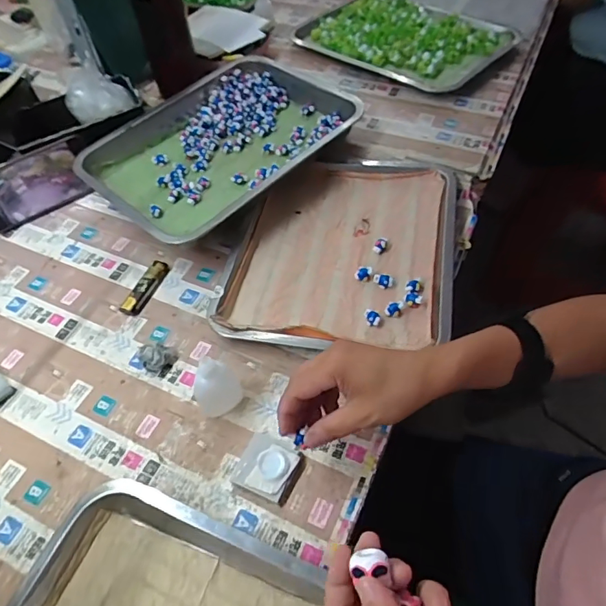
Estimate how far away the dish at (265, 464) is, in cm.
44.7
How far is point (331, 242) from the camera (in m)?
0.580
